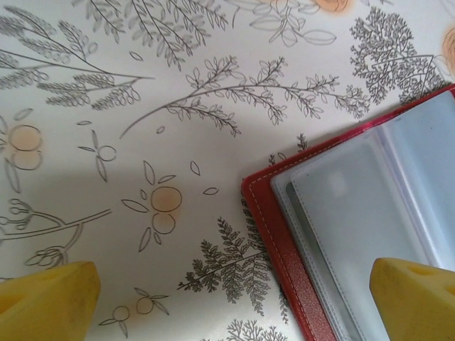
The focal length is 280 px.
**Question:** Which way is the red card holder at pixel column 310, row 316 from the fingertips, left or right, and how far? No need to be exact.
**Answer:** Right 3 centimetres

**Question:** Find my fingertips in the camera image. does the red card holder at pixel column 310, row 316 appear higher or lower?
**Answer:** Lower

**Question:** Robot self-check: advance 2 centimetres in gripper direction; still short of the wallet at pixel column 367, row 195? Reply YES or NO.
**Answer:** YES

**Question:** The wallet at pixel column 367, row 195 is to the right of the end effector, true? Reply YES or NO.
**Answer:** YES

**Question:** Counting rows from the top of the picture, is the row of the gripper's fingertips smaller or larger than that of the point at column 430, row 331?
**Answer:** Smaller

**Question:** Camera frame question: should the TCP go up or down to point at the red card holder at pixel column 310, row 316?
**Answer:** Down

